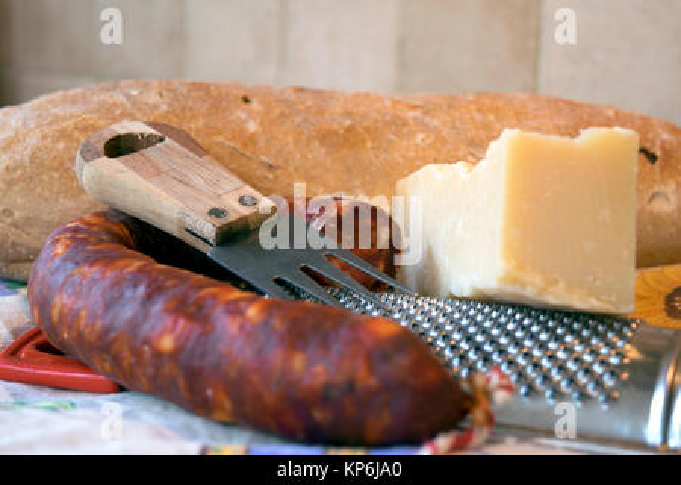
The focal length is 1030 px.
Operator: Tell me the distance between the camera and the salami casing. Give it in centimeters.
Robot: 36.4
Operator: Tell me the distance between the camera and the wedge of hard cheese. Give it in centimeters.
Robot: 42.0
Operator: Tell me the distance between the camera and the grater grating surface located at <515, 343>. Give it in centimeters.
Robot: 40.6
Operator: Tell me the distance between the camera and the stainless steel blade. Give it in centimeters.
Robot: 46.6
